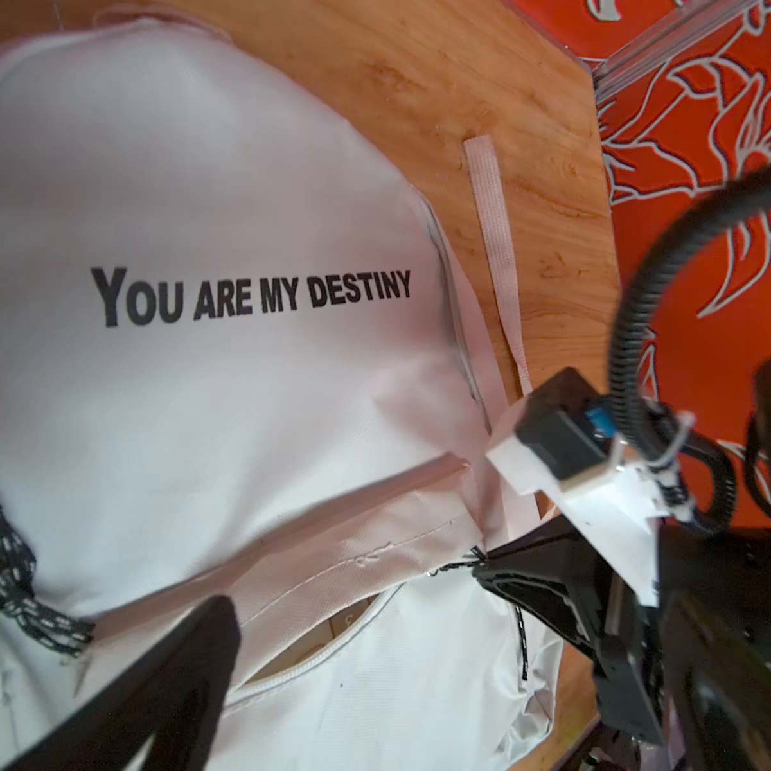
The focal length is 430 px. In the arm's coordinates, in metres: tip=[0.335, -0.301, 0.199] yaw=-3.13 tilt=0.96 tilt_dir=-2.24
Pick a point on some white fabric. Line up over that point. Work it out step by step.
White fabric: at (108, 151)
Going straight down, the gripper lands at: (222, 543)
Offset right in the image ≈ -0.066 m
Offset up in the image ≈ 0.157 m
Image right, in the arm's axes = (cos(yaw), sin(yaw)) = (cos(-3.13), sin(-3.13)) = (-1.000, -0.012)
Image up, in the arm's axes = (-sin(yaw), cos(yaw)) = (0.012, -1.000)
Move = offset right · image right + offset up · image up = -0.066 · (-1.000, -0.012) + 0.157 · (0.012, -1.000) = (0.068, -0.156) m
New position = tip + move = (0.335, -0.301) + (0.068, -0.156) = (0.403, -0.457) m
Distance to move = √(0.068² + (-0.156)²) = 0.170 m
Lined up before moving (within 0.02 m)? 0.170 ≥ 0.02, so no
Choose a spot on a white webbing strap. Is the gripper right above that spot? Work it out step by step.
White webbing strap: at (481, 153)
Going straight down, the gripper lands at: (222, 543)
Offset right in the image ≈ 0.205 m
Offset up in the image ≈ 0.313 m
Image right, in the arm's axes = (cos(yaw), sin(yaw)) = (cos(-3.13), sin(-3.13)) = (-1.000, -0.012)
Image up, in the arm's axes = (-sin(yaw), cos(yaw)) = (0.012, -1.000)
Move = offset right · image right + offset up · image up = 0.205 · (-1.000, -0.012) + 0.313 · (0.012, -1.000) = (-0.201, -0.315) m
New position = tip + move = (0.335, -0.301) + (-0.201, -0.315) = (0.134, -0.616) m
Distance to move = √((-0.201)² + (-0.315)²) = 0.374 m
Lined up (within 0.02 m)? 0.374 ≥ 0.02, so no
